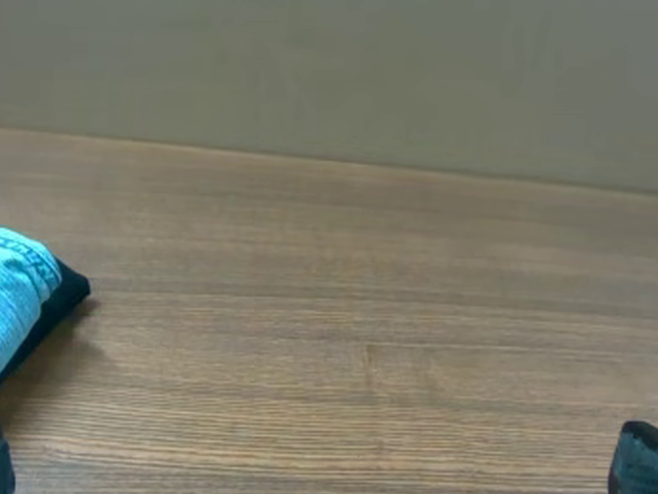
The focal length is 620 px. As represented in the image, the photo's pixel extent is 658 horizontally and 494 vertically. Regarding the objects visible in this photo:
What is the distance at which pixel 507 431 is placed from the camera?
1.123 feet

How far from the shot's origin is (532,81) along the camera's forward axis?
0.588 meters

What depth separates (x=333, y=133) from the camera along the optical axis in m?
0.605

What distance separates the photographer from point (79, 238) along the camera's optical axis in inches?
17.38

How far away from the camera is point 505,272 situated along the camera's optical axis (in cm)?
48.3

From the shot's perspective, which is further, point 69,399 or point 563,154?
point 563,154

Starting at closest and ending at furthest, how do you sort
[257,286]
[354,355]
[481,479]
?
[481,479] → [354,355] → [257,286]

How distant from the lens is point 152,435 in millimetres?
305

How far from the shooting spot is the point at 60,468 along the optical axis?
28.1 centimetres

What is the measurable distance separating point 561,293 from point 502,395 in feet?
0.452

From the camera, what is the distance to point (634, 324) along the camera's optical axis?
1.474ft

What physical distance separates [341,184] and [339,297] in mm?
178

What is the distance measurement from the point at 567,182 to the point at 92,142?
1.574 feet

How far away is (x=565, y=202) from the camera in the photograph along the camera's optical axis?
61.4 centimetres

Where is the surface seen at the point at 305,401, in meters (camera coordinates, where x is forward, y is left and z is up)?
(0.340, 0.013, -0.084)

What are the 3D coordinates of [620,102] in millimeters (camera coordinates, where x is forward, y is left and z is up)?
(606, -285, 141)

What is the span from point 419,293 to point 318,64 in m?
0.246

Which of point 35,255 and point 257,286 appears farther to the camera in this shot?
point 257,286

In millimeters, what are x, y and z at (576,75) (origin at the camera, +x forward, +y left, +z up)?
(588, -235, 163)

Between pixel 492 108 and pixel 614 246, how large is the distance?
0.171 metres

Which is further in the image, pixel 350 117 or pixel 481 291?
pixel 350 117

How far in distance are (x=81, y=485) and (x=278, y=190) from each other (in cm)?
32.3

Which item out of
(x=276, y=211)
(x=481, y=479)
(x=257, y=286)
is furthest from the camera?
(x=276, y=211)
